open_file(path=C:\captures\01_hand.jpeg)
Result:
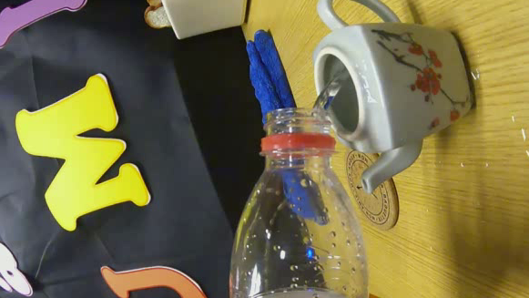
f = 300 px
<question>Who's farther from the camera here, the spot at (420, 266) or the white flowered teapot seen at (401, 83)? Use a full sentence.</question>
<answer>Looking at the spot at (420, 266) and the white flowered teapot seen at (401, 83), the one further back is the spot at (420, 266).</answer>
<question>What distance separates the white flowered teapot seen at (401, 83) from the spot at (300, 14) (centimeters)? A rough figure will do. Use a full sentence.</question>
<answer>The actual distance between the white flowered teapot seen at (401, 83) and the spot at (300, 14) is close to 24 cm.</answer>
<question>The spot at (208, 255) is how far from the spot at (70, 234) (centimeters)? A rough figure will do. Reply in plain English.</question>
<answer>Straight-line distance, the spot at (70, 234) to the spot at (208, 255): 37 cm.</answer>
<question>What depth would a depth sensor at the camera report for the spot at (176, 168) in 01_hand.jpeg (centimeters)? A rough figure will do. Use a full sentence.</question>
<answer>The distance between the lens and the spot at (176, 168) in 01_hand.jpeg is 59 cm.</answer>
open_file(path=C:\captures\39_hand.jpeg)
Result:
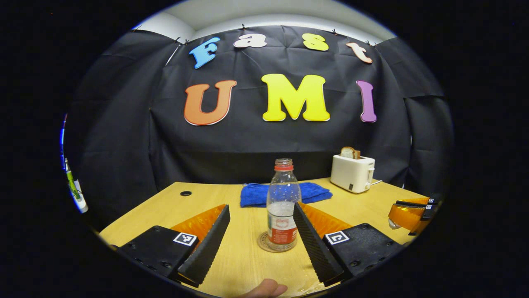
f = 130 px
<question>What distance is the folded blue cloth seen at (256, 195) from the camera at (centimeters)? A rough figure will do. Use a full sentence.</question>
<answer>From the lens, the folded blue cloth seen at (256, 195) is about 43 cm away.</answer>
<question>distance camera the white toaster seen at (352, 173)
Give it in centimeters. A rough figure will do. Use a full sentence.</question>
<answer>The white toaster seen at (352, 173) has a depth from the camera of 42 cm.</answer>
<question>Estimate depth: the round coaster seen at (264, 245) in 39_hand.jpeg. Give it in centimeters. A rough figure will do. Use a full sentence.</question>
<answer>From the look of it, the round coaster seen at (264, 245) in 39_hand.jpeg is 20 cm from the camera.</answer>
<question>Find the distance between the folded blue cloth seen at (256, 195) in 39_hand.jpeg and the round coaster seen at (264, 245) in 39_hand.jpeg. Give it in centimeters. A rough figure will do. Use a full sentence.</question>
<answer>The round coaster seen at (264, 245) in 39_hand.jpeg lies at a distance from the folded blue cloth seen at (256, 195) in 39_hand.jpeg of about 24 cm.</answer>
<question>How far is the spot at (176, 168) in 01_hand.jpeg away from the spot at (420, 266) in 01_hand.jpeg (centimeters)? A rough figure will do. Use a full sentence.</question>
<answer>Measured point to point, the spot at (176, 168) in 01_hand.jpeg and the spot at (420, 266) in 01_hand.jpeg are 51 cm apart.</answer>
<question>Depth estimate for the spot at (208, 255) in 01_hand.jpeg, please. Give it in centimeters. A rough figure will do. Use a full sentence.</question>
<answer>From the lens, the spot at (208, 255) in 01_hand.jpeg is about 61 cm away.</answer>
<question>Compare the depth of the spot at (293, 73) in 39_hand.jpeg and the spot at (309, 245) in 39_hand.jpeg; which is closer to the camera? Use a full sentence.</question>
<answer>Of the spot at (293, 73) in 39_hand.jpeg and the spot at (309, 245) in 39_hand.jpeg, the shallower in depth is the spot at (309, 245) in 39_hand.jpeg.</answer>
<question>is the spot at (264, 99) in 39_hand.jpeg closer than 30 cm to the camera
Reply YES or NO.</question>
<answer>NO</answer>
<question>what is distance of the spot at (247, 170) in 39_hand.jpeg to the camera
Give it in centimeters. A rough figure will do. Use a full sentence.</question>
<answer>The distance between the lens and the spot at (247, 170) in 39_hand.jpeg is 58 cm.</answer>
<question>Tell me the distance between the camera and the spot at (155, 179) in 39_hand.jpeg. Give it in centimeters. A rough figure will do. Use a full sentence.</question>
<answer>The range from the camera to the spot at (155, 179) in 39_hand.jpeg is 54 cm.</answer>
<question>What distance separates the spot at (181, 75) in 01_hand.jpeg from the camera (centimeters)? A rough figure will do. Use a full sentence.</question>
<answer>The range from the camera to the spot at (181, 75) in 01_hand.jpeg is 59 cm.</answer>
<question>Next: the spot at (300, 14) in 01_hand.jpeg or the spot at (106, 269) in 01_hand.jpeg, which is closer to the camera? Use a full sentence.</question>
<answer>Of the two, the spot at (300, 14) in 01_hand.jpeg and the spot at (106, 269) in 01_hand.jpeg, the one nearest the camera is the spot at (300, 14) in 01_hand.jpeg.</answer>
